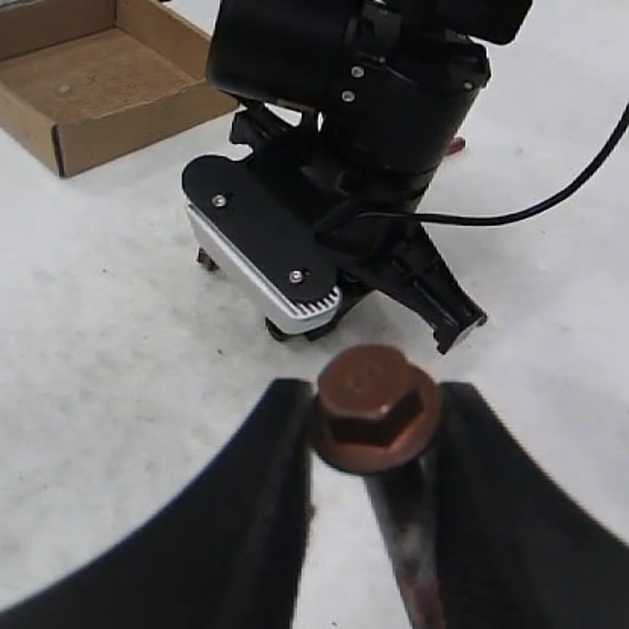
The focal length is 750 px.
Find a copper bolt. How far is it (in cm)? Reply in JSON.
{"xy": [379, 405], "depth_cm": 10.1}
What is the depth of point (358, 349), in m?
0.111
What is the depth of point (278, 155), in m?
0.308
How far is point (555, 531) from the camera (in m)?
0.075
